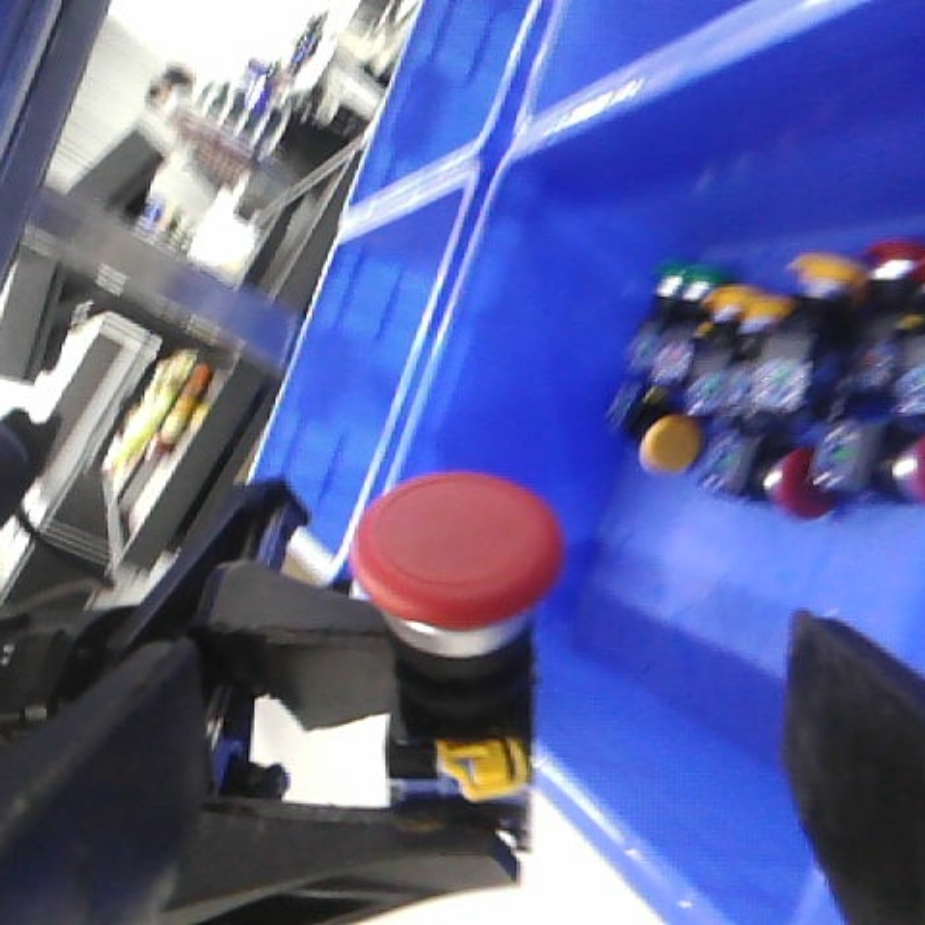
greater camera distance (the yellow button @ 669,448, the red button @ 455,550) = yellow button
the red button @ 455,550 width (real) (centimeters) = 3.5
estimated 3D distance, the red button @ 455,550 to the yellow button @ 669,448 (centimeters) = 45.4
